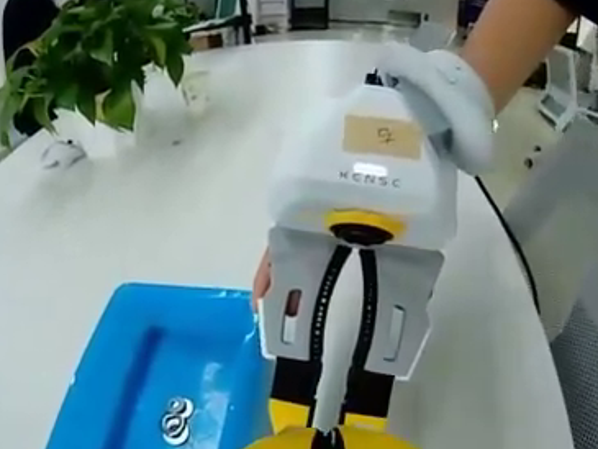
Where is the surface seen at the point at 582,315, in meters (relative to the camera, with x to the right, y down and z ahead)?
(0.274, 0.078, 0.242)

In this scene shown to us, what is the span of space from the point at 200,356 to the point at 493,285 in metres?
0.267

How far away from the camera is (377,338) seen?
154mm

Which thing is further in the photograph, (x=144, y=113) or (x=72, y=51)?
(x=144, y=113)

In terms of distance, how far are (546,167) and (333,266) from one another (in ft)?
1.008

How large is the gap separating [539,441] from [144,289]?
315 mm

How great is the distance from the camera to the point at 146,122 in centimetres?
70.8

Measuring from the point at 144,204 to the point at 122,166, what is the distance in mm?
166

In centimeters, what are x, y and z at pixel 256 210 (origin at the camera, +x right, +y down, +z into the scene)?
(-4.9, -1.7, 39.6)

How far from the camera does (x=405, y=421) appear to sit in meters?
0.196

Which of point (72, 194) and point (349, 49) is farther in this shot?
point (349, 49)

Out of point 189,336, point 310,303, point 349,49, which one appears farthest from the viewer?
point 349,49

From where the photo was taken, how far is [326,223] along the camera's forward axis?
0.119m

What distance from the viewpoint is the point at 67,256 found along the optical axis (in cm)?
36.1

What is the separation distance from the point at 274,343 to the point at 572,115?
7.151 feet

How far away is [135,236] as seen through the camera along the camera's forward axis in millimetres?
376

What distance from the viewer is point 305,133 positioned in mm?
114

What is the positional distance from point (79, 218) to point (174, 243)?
0.191 m

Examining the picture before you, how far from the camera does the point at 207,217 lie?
1.295 ft

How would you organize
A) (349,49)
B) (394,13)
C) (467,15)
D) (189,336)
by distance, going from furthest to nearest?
(394,13) → (467,15) → (349,49) → (189,336)

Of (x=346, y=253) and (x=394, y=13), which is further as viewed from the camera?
(x=394, y=13)

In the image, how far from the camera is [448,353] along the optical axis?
0.235 m

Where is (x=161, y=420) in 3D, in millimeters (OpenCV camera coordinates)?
(-101, 135, 203)
